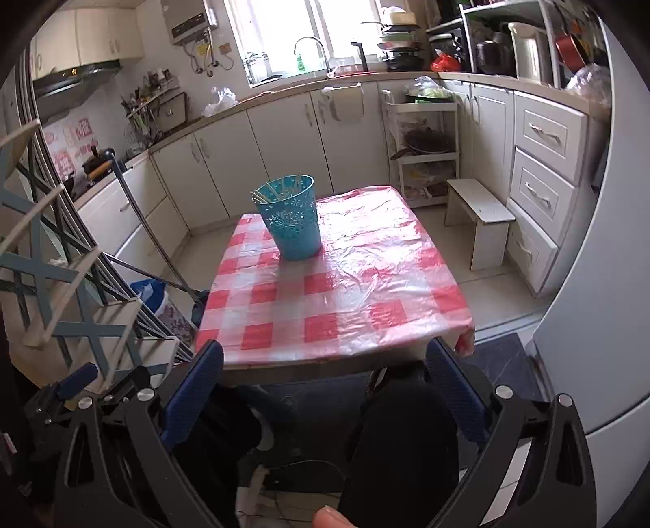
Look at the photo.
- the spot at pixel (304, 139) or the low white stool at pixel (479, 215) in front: The low white stool at pixel (479, 215)
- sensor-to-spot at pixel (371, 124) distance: 123.2 centimeters
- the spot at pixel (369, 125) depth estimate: 123.8 centimeters
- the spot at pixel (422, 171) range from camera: 123.6 centimeters
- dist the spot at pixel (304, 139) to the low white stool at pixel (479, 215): 103.3 centimeters
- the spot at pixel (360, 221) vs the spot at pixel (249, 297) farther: The spot at pixel (360, 221)
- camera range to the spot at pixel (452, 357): 9.1 centimeters
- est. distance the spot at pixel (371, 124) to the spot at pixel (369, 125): 1.2 centimeters
